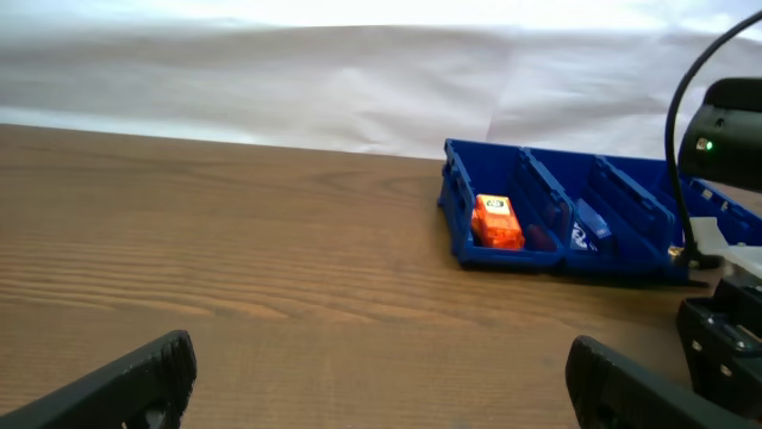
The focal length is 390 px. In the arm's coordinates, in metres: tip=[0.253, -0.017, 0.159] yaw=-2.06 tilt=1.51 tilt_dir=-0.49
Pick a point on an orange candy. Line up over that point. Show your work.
Orange candy: pixel (495, 225)
Going straight down, the gripper lands: below the image
Error right in the image ~ 0.120 m
Error up in the image ~ 0.272 m
Image right, in the arm's axes = (cos(yaw), sin(yaw)) = (cos(-2.06), sin(-2.06)) = (-0.470, -0.883)
Image up, in the arm's axes = (-sin(yaw), cos(yaw)) = (0.883, -0.470)
Move = error right * image right + error up * image up = 0.120 * (-0.470, -0.883) + 0.272 * (0.883, -0.470) = (0.184, -0.234) m
Target = tip + move = (0.253, -0.017) + (0.184, -0.234) = (0.437, -0.251) m
Length of the move = sqrt(0.184**2 + (-0.234)**2) = 0.298 m
Lined up to begin with (within 0.02 m)? 0.298 >= 0.02, so no
